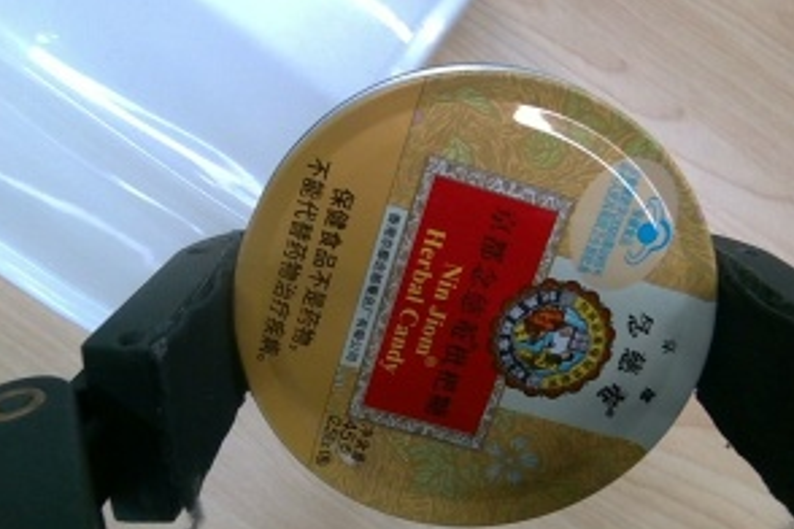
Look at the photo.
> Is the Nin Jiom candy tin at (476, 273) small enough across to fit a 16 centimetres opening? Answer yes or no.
yes
